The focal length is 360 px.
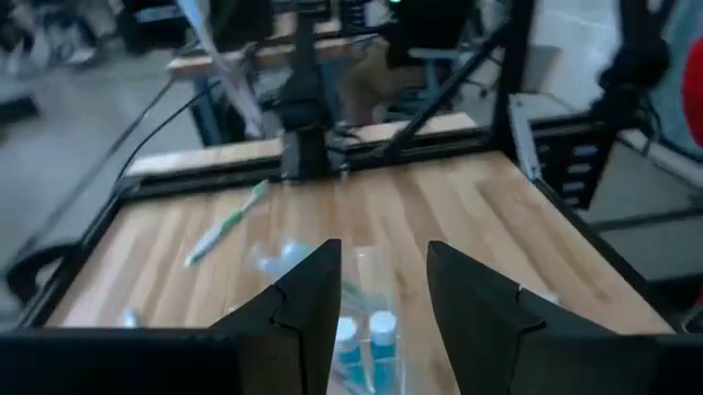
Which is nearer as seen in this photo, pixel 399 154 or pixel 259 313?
pixel 259 313

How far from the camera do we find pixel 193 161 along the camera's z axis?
0.771 meters

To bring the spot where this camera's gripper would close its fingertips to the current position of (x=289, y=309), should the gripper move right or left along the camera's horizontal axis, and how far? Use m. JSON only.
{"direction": "left", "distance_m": 0.022}

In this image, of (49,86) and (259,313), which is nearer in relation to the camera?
(259,313)

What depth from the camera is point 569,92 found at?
3119 mm

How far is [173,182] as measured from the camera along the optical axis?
69.8 cm

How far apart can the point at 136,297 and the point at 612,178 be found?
8.192 ft

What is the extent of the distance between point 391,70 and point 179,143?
191.1 centimetres

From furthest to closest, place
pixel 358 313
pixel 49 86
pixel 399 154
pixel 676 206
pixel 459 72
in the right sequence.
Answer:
pixel 49 86
pixel 676 206
pixel 399 154
pixel 459 72
pixel 358 313

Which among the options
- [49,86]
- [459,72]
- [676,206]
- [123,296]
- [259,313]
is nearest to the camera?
[259,313]

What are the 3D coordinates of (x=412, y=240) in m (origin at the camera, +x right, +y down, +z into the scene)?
(0.086, 0.058, 0.522)

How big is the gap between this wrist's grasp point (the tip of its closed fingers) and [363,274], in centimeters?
37.8

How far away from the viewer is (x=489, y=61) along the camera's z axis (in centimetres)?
60.4

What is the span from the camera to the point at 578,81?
3256 millimetres

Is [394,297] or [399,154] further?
[399,154]

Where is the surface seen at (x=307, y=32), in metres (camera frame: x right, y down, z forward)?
(-0.080, -0.289, 0.606)

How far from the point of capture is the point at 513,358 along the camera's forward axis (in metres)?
0.061

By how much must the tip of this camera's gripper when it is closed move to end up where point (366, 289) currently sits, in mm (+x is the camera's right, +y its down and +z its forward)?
(6, 95, 350)

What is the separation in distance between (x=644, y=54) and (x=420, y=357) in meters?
0.655

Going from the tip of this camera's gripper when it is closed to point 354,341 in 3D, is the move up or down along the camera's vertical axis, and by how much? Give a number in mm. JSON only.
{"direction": "down", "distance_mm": 101}

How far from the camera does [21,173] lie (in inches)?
113.70

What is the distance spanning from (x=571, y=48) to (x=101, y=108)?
16.792 feet

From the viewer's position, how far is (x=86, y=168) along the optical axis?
287.6 centimetres

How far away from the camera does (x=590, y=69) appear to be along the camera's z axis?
3.429 metres

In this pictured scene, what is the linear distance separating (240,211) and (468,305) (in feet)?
1.898

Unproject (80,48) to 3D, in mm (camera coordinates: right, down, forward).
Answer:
(-3458, -1930, 4459)

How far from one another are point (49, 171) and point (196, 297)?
333.5cm
